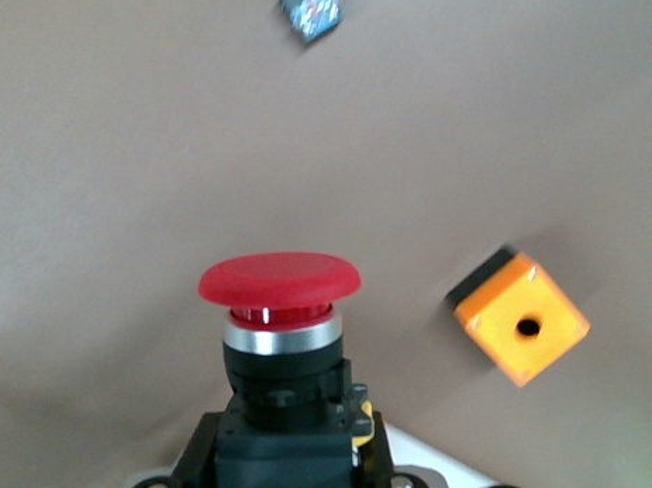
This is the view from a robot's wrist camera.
camera to the point at (420, 177) distance pls
Answer:
about 0.460 m
Compare the depth of the point at (265, 414) and the point at (561, 467); which is closer to the camera?
Answer:
the point at (265, 414)
Estimate, in the real 3D scene, the distance from the point at (420, 177) to the point at (361, 31).
Answer:
about 0.127 m
Could you work out the distance between the point at (561, 467) and the point at (190, 241)?
Answer:
about 0.433 m
which of the point at (361, 31) and the point at (117, 452) does the camera see from farther away
Answer:
the point at (117, 452)
Estimate the camera's range to the point at (190, 241).
Answer:
about 0.464 m
the depth at the point at (118, 398)?
Answer:
about 0.501 m
